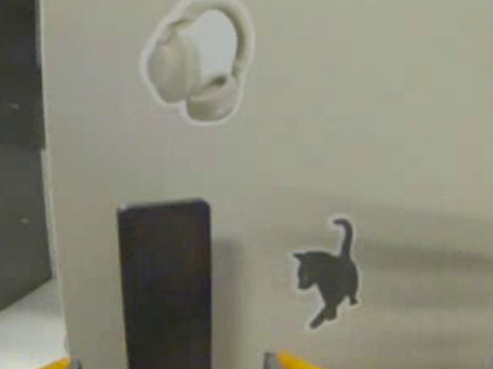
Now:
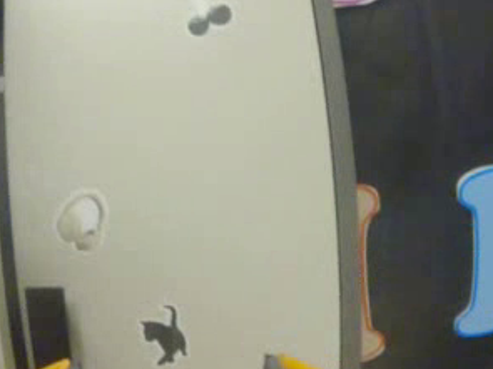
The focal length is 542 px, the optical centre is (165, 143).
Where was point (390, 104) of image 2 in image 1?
out of view
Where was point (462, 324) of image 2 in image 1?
out of view
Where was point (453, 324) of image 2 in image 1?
out of view
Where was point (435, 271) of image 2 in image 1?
out of view
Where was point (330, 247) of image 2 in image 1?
out of view
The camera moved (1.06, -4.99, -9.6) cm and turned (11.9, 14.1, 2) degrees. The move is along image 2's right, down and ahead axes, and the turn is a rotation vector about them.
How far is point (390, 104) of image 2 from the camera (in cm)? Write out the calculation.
Same point in image 1: out of view, so can't triangulate
Estimated depth ~ 74.3 cm
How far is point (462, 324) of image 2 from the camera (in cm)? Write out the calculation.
Same point in image 1: out of view, so can't triangulate
Estimated depth ~ 71.1 cm
